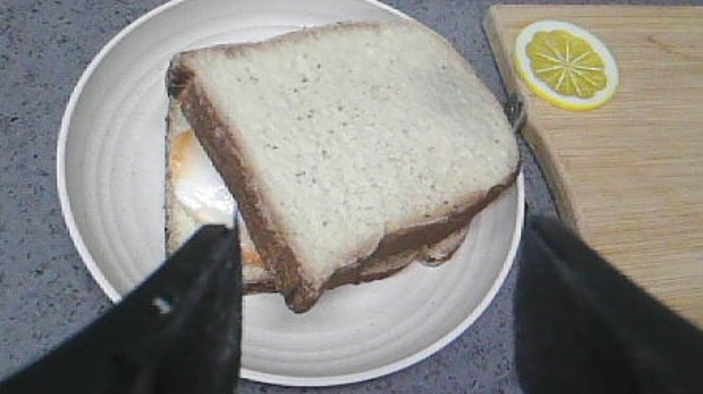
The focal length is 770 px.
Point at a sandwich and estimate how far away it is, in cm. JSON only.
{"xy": [330, 159], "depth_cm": 30.3}
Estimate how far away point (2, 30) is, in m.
0.364
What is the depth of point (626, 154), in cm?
39.0
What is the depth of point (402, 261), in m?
0.327
